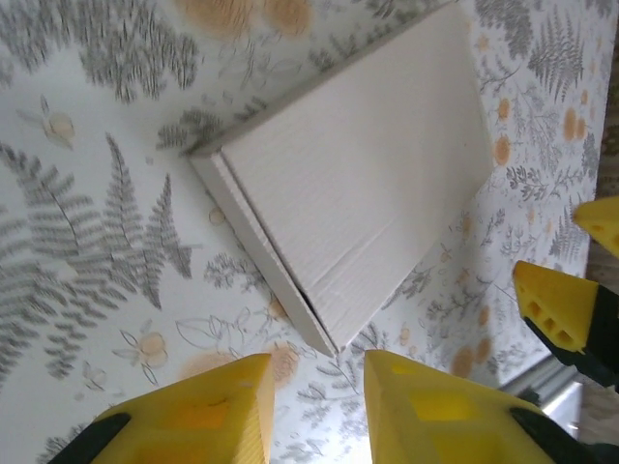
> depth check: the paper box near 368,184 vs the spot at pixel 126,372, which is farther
The paper box near 368,184
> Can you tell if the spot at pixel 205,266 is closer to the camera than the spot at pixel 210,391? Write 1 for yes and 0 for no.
0
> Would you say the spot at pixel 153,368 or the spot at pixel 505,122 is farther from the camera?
The spot at pixel 505,122
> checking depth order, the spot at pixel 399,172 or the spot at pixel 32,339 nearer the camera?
The spot at pixel 32,339
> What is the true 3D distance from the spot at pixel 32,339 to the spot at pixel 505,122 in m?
0.392 metres
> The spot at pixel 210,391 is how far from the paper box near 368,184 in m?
0.153 metres
